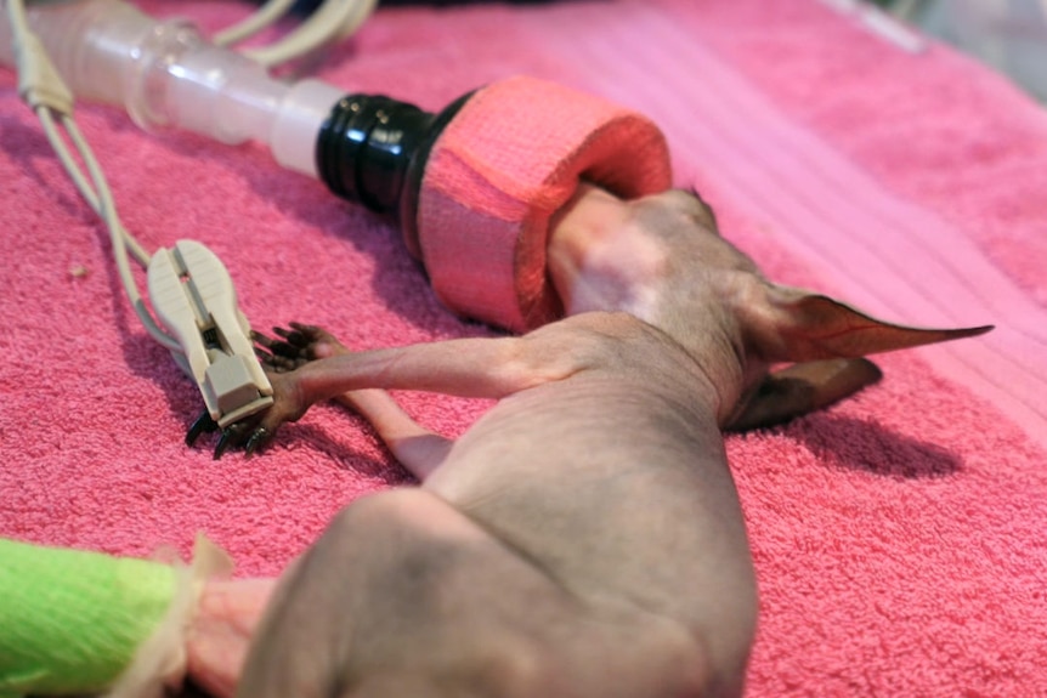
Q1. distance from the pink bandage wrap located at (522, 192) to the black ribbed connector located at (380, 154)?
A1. Taking depth into account, the pink bandage wrap located at (522, 192) and the black ribbed connector located at (380, 154) are 0.046 m apart.

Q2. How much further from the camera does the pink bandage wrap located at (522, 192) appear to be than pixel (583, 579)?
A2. The front-to-back separation from pixel (583, 579) back to the pink bandage wrap located at (522, 192) is 0.088 m.

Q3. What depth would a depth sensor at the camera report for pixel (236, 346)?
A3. The camera's distance to pixel (236, 346) comes out to 0.359 m.

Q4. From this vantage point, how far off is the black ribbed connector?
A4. In camera coordinates, the black ribbed connector has a depth of 0.413 m.

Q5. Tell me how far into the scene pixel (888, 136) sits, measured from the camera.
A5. The camera is separated from pixel (888, 136) by 0.520 m.

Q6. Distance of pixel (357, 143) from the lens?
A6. Pixel (357, 143) lies at roughly 0.416 m from the camera.

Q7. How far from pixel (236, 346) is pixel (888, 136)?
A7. A string stretched from pixel (888, 136) to pixel (236, 346) would measure 0.248 m.

